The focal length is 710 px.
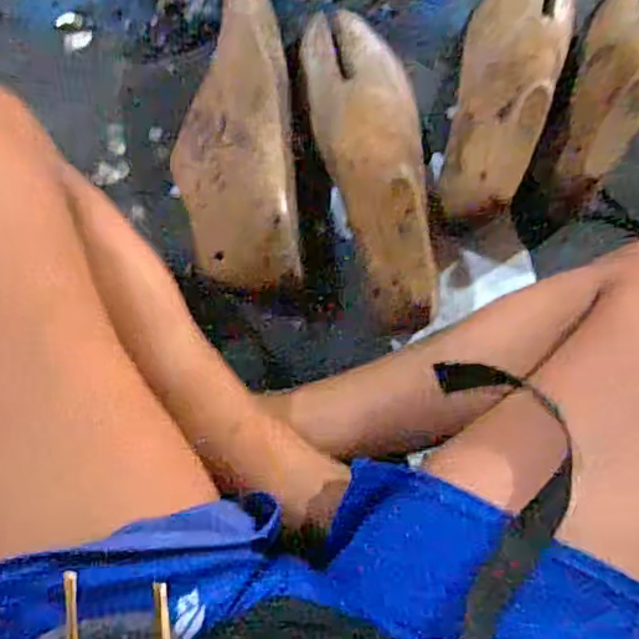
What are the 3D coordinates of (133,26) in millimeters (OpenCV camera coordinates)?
(-141, -222, 533)

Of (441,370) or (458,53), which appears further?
(458,53)

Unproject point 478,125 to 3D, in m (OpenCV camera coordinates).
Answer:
(0.114, -0.139, 0.520)

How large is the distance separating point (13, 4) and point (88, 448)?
0.365 metres

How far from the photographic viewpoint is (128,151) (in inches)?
20.61

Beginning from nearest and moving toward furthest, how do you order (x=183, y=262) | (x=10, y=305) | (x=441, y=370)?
1. (x=10, y=305)
2. (x=441, y=370)
3. (x=183, y=262)

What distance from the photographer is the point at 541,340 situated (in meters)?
0.474

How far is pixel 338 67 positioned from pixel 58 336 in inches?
12.01

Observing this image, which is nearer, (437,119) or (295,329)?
(295,329)

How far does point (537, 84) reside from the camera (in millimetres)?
494

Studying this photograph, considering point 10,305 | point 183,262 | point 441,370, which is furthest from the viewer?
point 183,262

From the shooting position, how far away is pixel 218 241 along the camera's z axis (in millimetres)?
508

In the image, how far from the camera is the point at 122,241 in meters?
0.387

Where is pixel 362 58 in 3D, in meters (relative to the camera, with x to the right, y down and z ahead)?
(0.032, -0.195, 0.536)

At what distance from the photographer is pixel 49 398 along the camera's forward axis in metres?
0.357

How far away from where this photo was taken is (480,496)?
412mm

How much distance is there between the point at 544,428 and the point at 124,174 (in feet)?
1.123

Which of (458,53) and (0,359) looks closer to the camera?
(0,359)

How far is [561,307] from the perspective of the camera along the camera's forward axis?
480mm

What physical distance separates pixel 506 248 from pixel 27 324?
0.360 metres

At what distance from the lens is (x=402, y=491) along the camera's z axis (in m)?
0.432

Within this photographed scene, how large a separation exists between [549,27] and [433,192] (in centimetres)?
15.4

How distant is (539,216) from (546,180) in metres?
0.027
